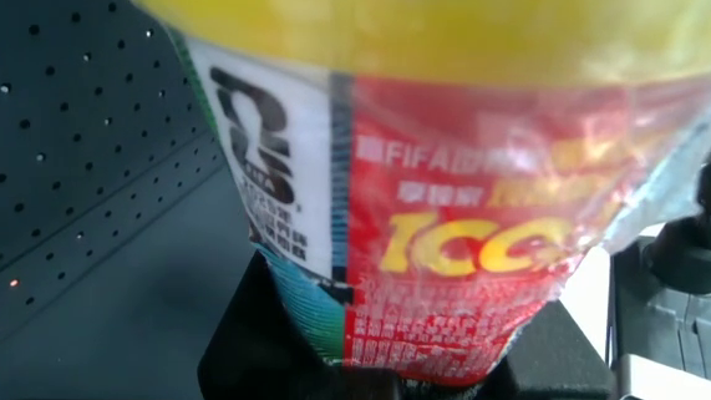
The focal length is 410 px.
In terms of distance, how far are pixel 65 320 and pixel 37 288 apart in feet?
0.101

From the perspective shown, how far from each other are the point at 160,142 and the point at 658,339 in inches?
22.66

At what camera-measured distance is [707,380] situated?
0.461 meters

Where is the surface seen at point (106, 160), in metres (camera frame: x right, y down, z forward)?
(-0.176, -0.028, 0.287)

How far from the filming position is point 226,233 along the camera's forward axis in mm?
374

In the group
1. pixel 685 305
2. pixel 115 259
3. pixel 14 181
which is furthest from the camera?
pixel 685 305

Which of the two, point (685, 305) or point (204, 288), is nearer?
point (204, 288)

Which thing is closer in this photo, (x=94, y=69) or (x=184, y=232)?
(x=94, y=69)

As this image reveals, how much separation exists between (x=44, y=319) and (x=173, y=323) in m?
0.085

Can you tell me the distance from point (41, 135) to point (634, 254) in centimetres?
65.4

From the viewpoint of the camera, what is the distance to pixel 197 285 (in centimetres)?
33.0

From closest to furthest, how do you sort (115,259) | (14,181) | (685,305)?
(14,181)
(115,259)
(685,305)

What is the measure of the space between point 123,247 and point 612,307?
55.7 cm

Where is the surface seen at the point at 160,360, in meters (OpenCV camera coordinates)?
(-0.136, 0.111, 0.283)

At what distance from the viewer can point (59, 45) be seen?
22.5 cm

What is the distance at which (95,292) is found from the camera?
308 millimetres

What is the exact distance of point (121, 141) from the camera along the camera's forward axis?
294 millimetres

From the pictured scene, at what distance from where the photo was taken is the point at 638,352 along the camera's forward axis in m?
0.480

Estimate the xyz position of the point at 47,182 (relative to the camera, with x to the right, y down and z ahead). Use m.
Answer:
(-0.190, -0.011, 0.250)

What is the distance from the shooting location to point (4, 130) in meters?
0.214

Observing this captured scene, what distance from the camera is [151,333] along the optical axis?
296 millimetres

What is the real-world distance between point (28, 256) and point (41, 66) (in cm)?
12.0

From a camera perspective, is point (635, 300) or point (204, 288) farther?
point (635, 300)
